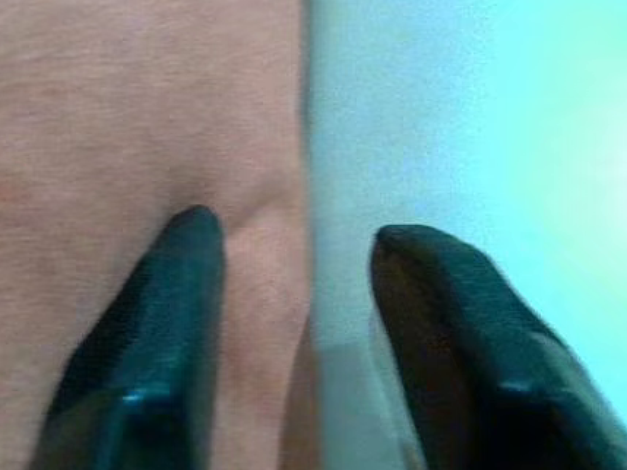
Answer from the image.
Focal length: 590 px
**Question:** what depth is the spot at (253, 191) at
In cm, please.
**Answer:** around 12.7 cm

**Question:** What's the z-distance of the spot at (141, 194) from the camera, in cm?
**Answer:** around 8.9 cm

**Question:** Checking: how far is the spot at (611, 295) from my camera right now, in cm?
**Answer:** around 13.0 cm

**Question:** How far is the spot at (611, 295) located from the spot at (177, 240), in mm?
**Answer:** around 93 mm

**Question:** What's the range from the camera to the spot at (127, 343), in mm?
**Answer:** around 64 mm

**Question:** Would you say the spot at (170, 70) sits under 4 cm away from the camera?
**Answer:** no

